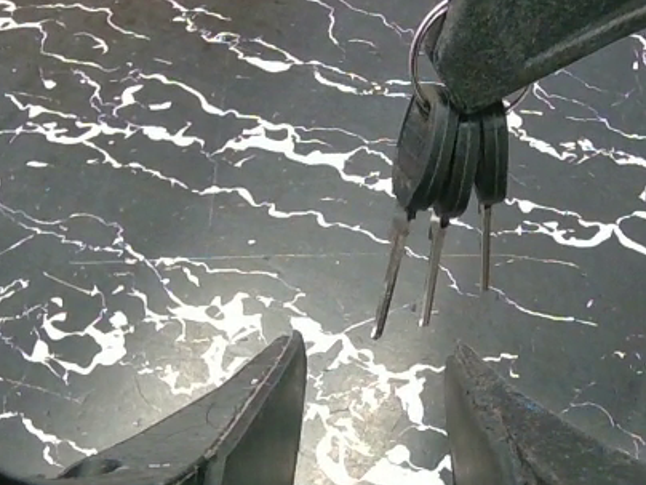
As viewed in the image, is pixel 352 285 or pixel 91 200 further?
pixel 91 200

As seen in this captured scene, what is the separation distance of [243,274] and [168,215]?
52 mm

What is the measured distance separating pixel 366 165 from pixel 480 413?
231mm

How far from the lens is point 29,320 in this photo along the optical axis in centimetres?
28.0

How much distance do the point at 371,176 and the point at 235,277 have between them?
0.275 ft

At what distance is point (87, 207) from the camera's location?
314 millimetres

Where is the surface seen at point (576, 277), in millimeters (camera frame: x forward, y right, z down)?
(271, 113, 16)

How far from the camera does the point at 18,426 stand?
0.830ft

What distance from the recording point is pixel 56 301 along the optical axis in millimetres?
285

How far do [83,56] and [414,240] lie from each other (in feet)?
0.74

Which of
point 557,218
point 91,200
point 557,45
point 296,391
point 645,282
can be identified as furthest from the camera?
point 91,200

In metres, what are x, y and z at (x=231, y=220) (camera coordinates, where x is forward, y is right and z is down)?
(0.303, -0.043, -0.010)

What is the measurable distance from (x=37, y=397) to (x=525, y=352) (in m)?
0.20

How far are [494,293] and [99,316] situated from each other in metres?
0.17

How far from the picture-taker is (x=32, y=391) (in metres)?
0.26

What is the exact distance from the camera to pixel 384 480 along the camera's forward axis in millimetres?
229

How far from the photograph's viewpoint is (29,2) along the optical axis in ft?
1.35

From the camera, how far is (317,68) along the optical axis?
35.9cm

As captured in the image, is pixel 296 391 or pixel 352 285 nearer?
pixel 296 391

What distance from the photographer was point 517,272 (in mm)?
275

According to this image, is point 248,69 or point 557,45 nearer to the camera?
point 557,45

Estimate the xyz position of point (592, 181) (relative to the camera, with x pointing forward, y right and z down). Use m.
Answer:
(0.300, 0.133, -0.030)

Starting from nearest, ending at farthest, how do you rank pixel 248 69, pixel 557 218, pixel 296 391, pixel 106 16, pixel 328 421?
pixel 296 391, pixel 328 421, pixel 557 218, pixel 248 69, pixel 106 16
